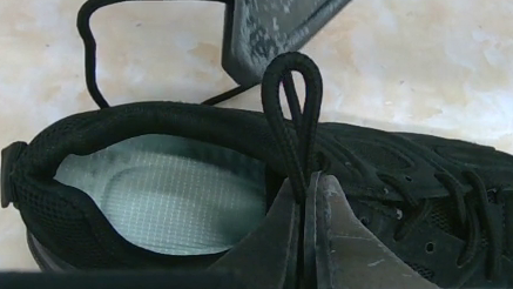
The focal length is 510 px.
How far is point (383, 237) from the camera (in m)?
0.184
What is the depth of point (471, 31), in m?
0.337
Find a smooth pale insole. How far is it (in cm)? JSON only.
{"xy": [174, 188], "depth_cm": 19.5}
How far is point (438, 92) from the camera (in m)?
0.317
